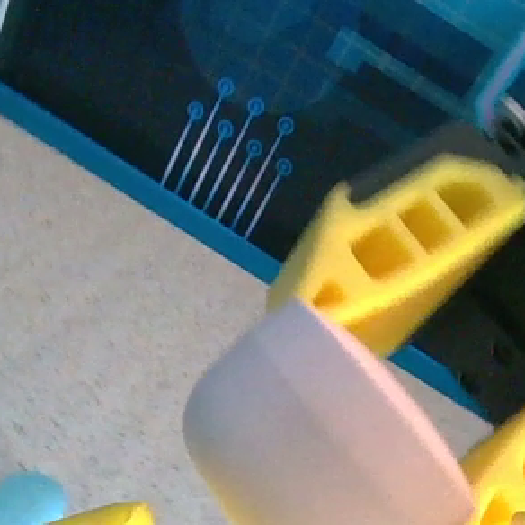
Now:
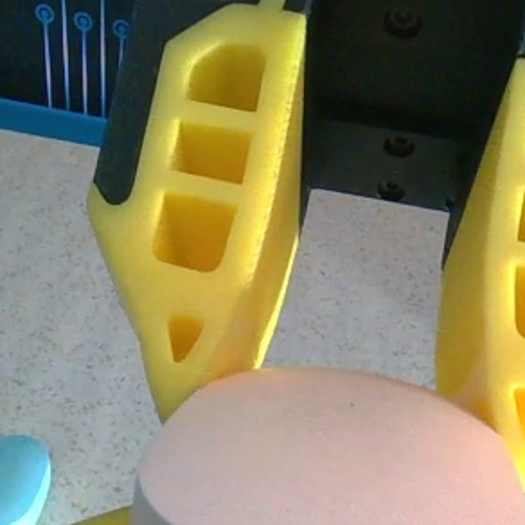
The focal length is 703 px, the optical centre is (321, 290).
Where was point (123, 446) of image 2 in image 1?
hidden
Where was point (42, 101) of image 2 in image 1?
[157, 178]
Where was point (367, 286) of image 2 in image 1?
hidden
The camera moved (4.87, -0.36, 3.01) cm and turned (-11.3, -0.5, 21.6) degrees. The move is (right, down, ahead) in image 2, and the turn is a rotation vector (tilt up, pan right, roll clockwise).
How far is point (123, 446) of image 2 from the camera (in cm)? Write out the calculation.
Same point in image 1: hidden, so can't triangulate
Depth: about 42.0 cm
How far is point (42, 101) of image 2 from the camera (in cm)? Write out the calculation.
Same point in image 1: (157, 178)
Lens distortion: small
Corrected for the turn = (157, 178) rotated by (11.3, 0.5, -21.6) degrees = (99, 105)
Shift in x = 99 - 42 = 57 px
Pixels from centre = 99 - 321 = -222 px
Depth = (focal length * move right - pixels from centre * move ahead) / shift = (703 * 4.87 - (-222) * 3.01) / 57 = (3423.61 - (-668.22)) / 57 = 4091.83 / 57 = 71.8 cm
